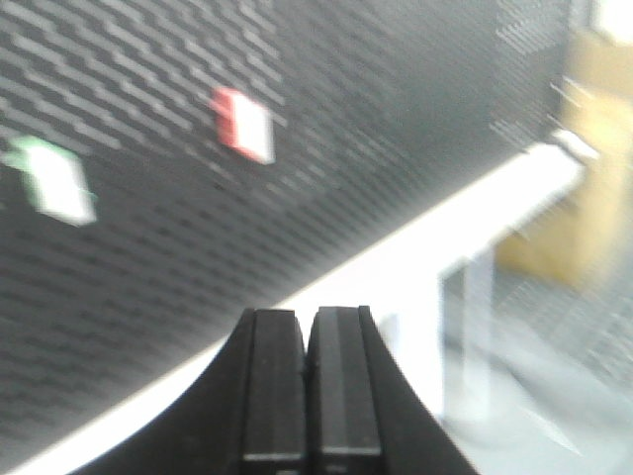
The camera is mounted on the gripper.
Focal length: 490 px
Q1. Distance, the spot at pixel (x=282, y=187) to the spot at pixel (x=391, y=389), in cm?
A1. 32.1 centimetres

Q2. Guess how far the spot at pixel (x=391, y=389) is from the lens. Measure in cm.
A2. 8.4 centimetres

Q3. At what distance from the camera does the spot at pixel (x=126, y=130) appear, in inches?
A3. 11.9 inches

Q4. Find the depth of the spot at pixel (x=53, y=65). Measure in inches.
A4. 10.5 inches

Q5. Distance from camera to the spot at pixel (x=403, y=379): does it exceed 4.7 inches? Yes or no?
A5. no

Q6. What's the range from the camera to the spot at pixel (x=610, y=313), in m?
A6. 1.461 metres

